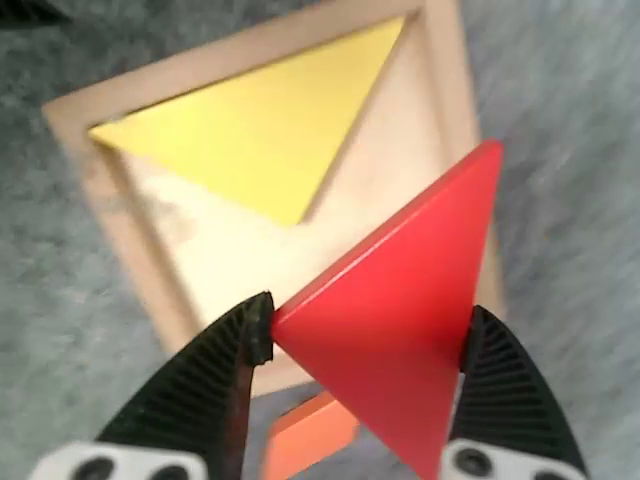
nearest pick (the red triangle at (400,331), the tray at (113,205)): The red triangle
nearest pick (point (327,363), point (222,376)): Point (222,376)
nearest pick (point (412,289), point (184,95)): Point (412,289)
